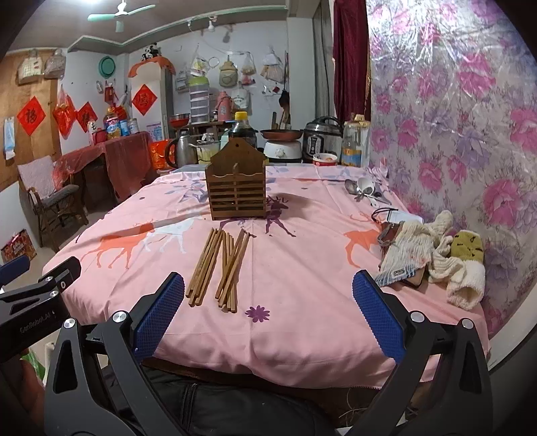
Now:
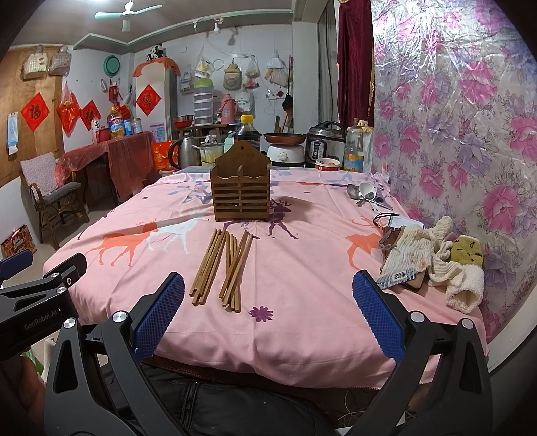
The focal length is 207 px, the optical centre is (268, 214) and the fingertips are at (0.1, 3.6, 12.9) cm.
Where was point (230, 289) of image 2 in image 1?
[226, 289]
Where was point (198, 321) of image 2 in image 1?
[194, 322]
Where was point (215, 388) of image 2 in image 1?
[213, 389]
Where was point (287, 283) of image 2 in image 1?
[284, 282]
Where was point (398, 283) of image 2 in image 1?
[397, 280]
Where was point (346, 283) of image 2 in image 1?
[345, 281]
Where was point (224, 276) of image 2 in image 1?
[220, 275]
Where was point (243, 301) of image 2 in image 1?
[240, 301]
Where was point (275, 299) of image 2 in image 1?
[272, 298]
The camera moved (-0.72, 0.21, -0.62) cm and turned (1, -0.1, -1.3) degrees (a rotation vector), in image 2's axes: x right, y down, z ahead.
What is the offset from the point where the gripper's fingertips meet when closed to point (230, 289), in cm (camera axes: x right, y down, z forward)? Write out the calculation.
Same point in image 1: (226, 289)
Lens distortion: small
With the camera's turn undone = (226, 289) rotated by (-1, 0.1, 1.3) degrees = (224, 292)
Parallax in x = 224 - 230 = -6 px, too small to triangulate
Estimated depth ≈ 31.1 cm
Right of the camera ≈ -6.1 cm
Down from the camera ≈ 12.0 cm
From the fingertips = (right, down, depth) - fingertips = (-6.1, 12.0, 31.1) - (0.1, 3.6, 12.9) = (-6.2, 8.4, 18.2) cm
Between the fingers? no
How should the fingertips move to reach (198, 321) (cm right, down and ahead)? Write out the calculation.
Same point in image 1: (194, 322)
Lens distortion: too large to triangulate
Estimated depth ≈ 25.0 cm
Right of the camera ≈ -9.9 cm
Down from the camera ≈ 15.1 cm
From the fingertips = (right, down, depth) - fingertips = (-9.9, 15.1, 25.0) - (0.1, 3.6, 12.9) = (-10.0, 11.5, 12.1) cm
Between the fingers? no
